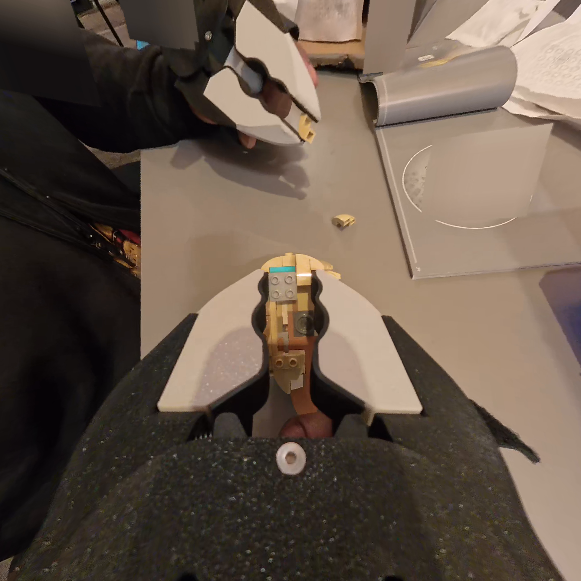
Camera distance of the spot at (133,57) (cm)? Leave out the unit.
26.4
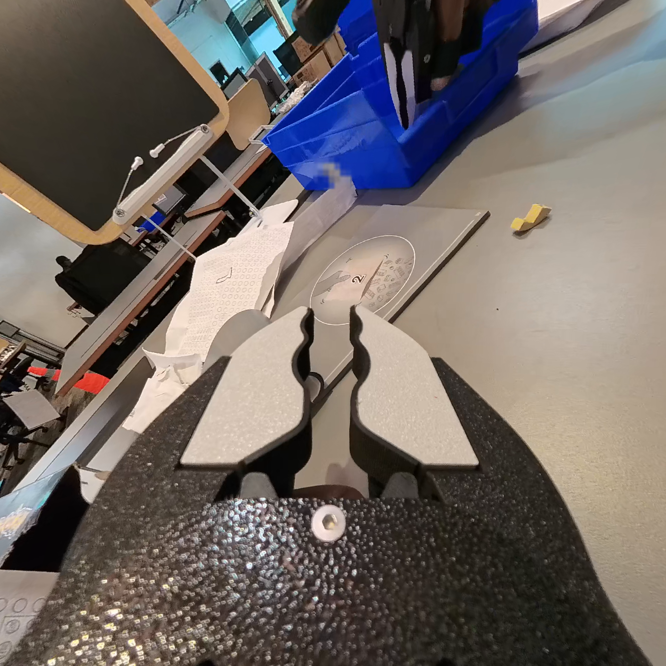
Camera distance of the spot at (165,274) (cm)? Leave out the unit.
144.8
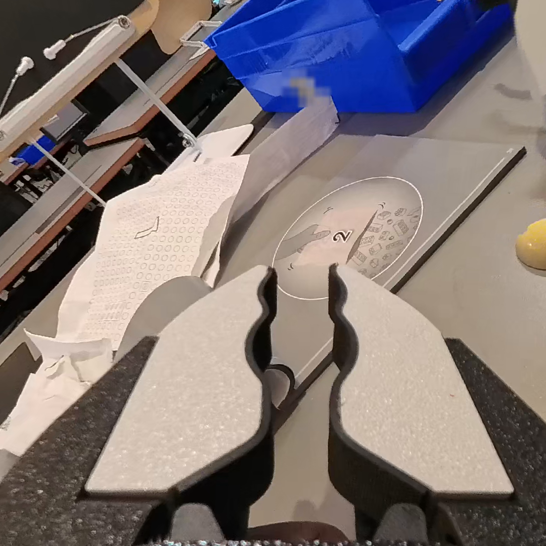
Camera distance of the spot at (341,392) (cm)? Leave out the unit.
7.7
